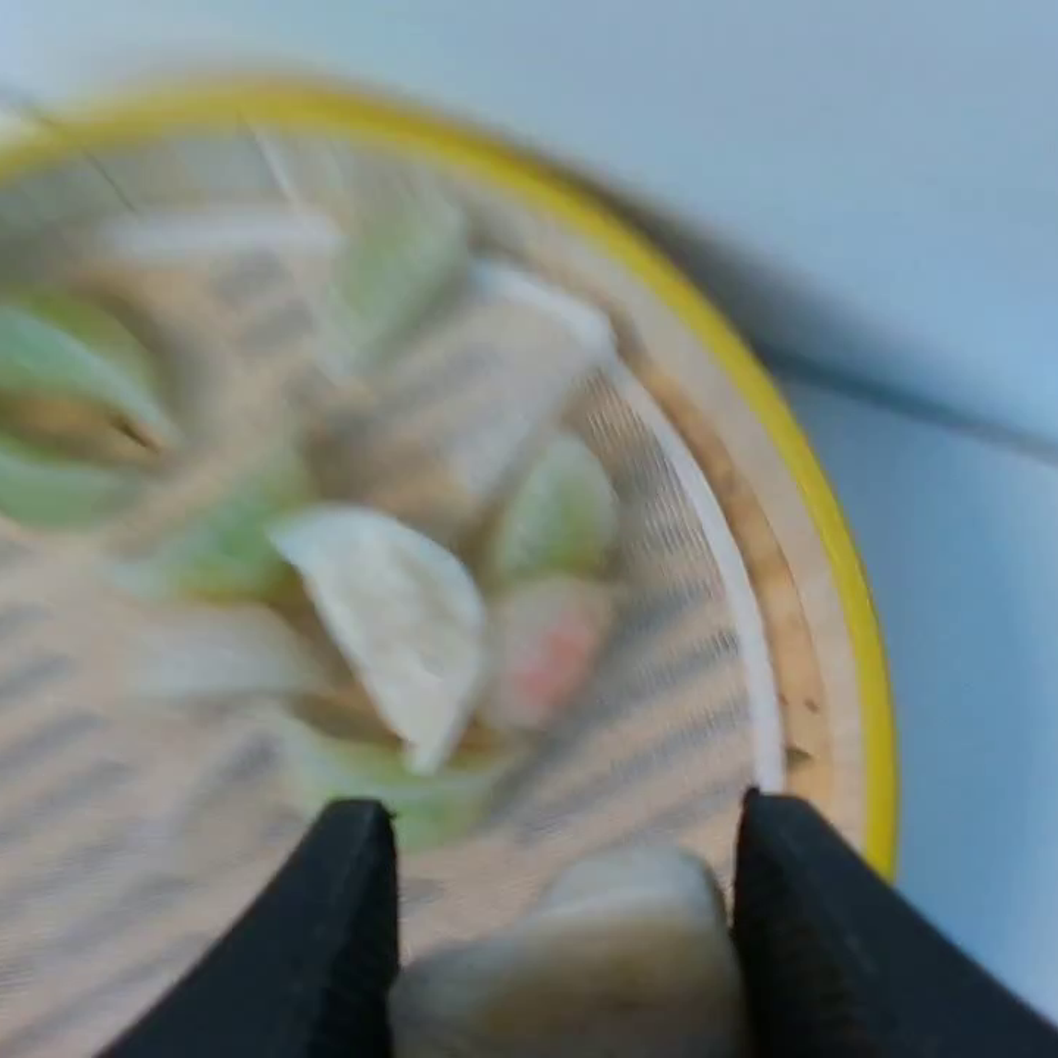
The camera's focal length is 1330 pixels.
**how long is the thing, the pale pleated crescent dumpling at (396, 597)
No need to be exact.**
2 inches.

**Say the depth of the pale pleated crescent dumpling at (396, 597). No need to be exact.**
11 inches.

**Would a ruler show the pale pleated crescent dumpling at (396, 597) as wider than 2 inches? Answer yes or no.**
No.

